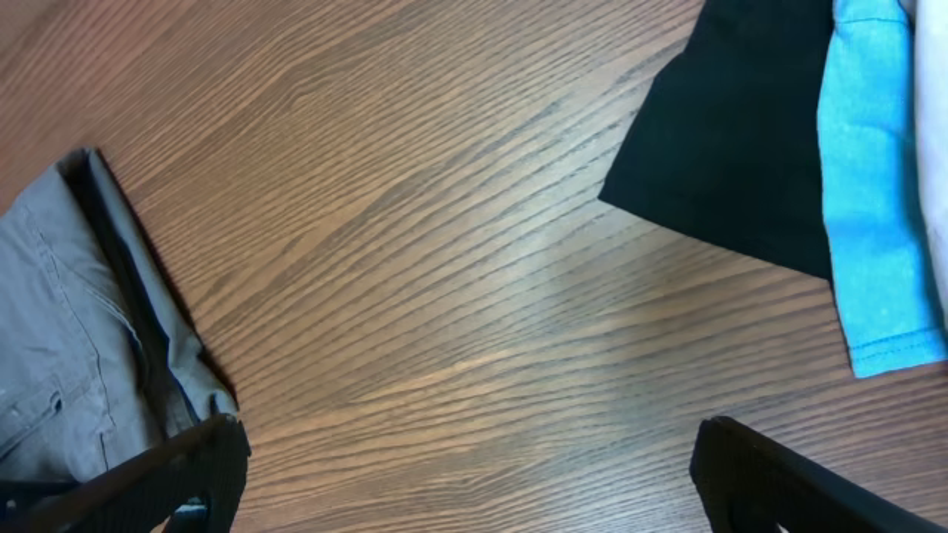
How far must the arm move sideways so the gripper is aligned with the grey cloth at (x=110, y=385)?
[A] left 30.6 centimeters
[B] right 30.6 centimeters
A

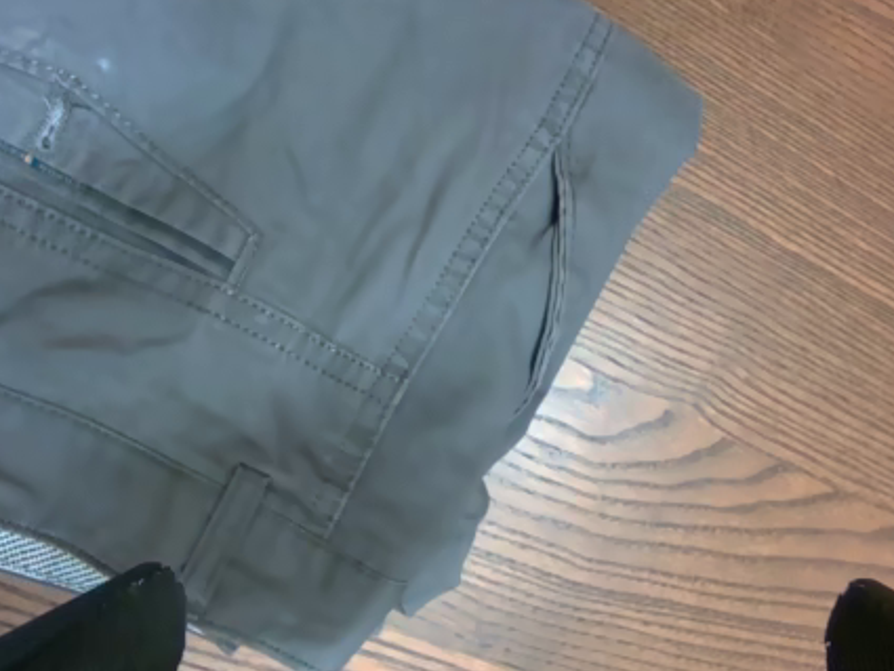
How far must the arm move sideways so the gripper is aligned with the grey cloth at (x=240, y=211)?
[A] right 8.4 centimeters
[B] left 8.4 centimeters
B

